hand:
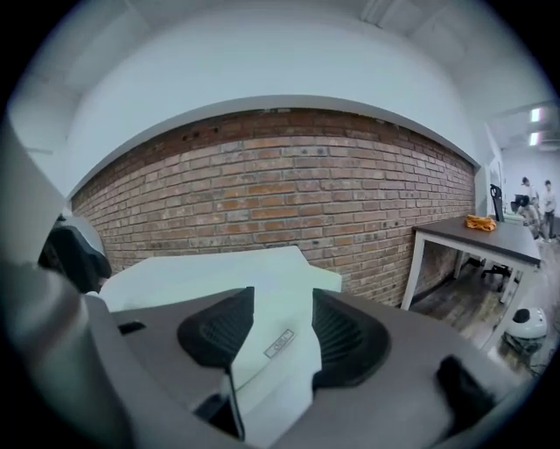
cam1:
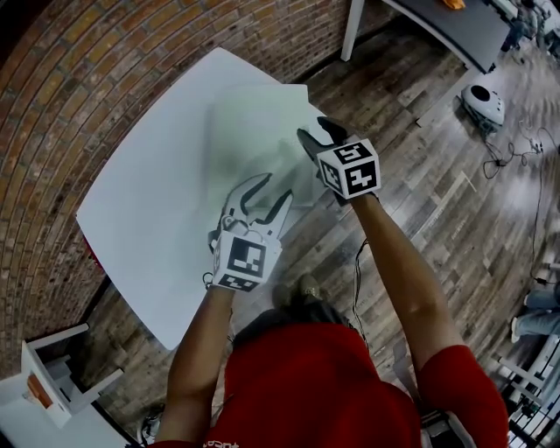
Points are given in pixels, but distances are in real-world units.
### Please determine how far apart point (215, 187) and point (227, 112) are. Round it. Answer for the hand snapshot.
15 inches

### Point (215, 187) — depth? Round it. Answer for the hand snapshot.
24 inches

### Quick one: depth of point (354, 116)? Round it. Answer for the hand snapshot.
23 inches

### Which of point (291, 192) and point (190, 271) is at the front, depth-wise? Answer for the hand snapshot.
point (190, 271)

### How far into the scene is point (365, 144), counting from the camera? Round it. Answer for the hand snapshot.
25 inches

